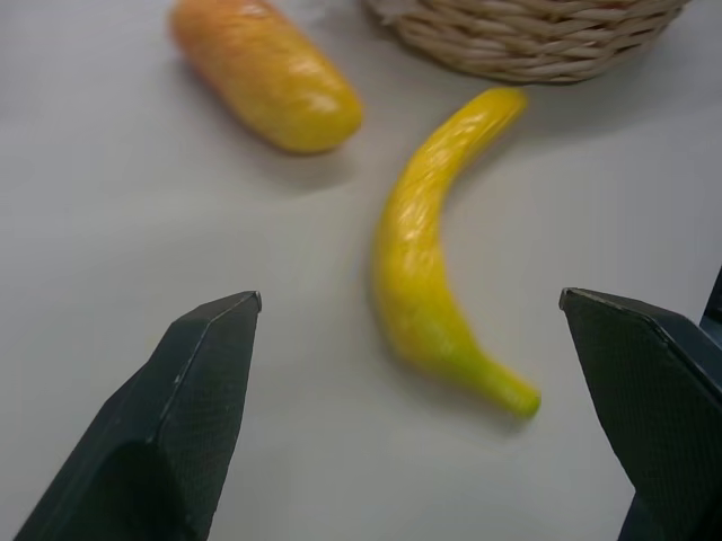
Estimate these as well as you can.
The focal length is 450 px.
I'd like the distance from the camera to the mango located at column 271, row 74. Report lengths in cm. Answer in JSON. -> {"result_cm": 19.1}
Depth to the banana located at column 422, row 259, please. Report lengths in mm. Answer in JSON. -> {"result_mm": 161}
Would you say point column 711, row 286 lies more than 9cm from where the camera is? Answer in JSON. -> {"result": true}
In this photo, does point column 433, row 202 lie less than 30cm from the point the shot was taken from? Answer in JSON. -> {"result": true}
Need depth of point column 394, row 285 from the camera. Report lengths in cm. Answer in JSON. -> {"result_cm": 15.8}
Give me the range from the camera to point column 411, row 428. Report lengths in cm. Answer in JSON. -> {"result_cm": 15.2}
